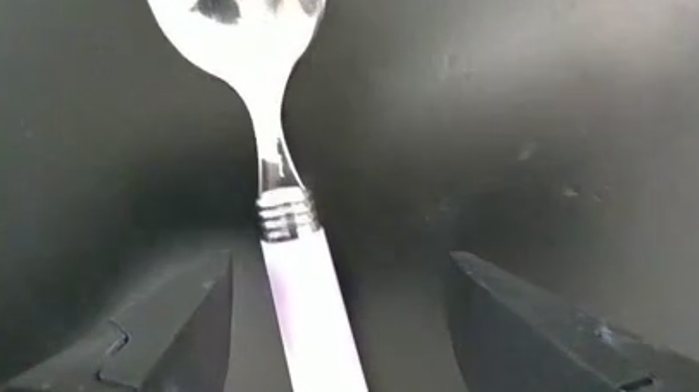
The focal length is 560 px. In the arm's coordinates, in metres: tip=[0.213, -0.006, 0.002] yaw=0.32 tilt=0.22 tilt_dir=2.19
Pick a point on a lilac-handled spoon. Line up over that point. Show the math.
Lilac-handled spoon: pixel (256, 121)
Going straight down, the gripper lands at: (340, 267)
Error right in the image ≈ -0.017 m
Error up in the image ≈ 0.030 m
Image right, in the arm's axes = (cos(yaw), sin(yaw)) = (cos(0.32), sin(0.32)) = (0.949, 0.315)
Image up, in the arm's axes = (-sin(yaw), cos(yaw)) = (-0.315, 0.949)
Move = error right · image right + error up · image up = -0.017 · (0.949, 0.315) + 0.030 · (-0.315, 0.949) = (-0.026, 0.023) m
Target = tip + move = (0.213, -0.006) + (-0.026, 0.023) = (0.187, 0.017) m
Distance to move = √((-0.026)² + 0.023²) = 0.035 m
Lined up before the move (within 0.02 m)? 0.035 ≥ 0.02, so no
